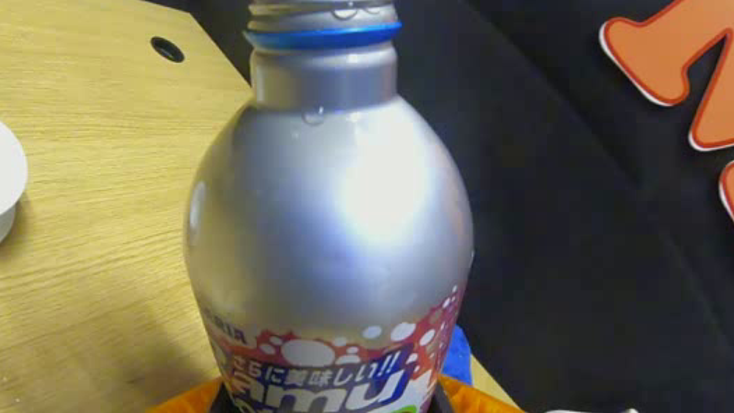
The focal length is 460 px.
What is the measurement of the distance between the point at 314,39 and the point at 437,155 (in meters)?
0.035

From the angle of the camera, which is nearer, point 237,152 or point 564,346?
point 237,152

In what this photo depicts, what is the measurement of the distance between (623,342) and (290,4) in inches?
21.40

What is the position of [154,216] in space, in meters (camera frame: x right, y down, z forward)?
(-0.173, 0.011, 0.337)

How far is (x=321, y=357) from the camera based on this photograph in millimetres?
84

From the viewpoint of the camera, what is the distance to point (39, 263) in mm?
227

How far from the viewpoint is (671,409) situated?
41.8cm

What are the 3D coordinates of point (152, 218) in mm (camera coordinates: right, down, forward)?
(-173, 12, 336)

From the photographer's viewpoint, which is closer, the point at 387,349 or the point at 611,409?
the point at 387,349

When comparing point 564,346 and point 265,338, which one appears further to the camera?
point 564,346

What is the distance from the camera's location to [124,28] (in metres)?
0.515

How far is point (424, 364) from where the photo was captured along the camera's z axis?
99 millimetres

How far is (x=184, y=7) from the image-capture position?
2.221 feet

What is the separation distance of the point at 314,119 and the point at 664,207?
0.464 metres

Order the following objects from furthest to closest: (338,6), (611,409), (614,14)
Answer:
(611,409)
(614,14)
(338,6)

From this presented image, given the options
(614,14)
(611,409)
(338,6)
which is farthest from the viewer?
(611,409)

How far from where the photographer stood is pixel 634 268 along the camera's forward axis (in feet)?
1.420

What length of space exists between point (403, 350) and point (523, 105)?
0.433 metres

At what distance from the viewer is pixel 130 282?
0.901 feet

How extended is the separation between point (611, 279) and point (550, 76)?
26.3cm

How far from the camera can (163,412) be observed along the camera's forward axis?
0.368 ft

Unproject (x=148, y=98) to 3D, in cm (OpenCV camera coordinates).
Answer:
(-24.1, -13.6, 44.4)

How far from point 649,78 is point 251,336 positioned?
469 millimetres
